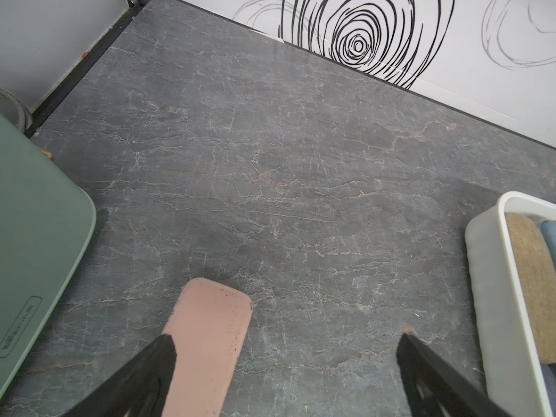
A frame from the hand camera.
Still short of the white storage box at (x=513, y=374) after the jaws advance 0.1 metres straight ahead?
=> no
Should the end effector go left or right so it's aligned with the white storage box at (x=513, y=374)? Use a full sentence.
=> From the hand's current position, the white storage box at (x=513, y=374) is to the right.
